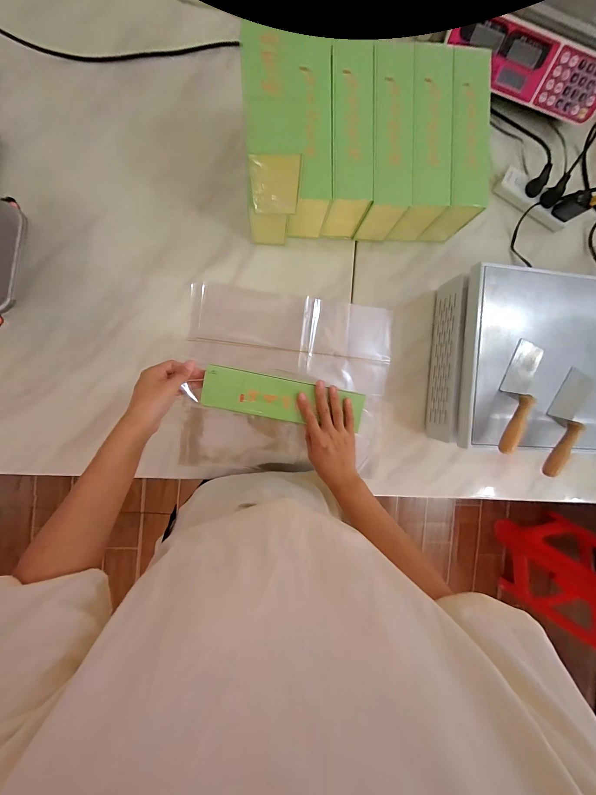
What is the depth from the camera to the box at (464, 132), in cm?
53.4
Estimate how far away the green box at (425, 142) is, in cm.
52.4
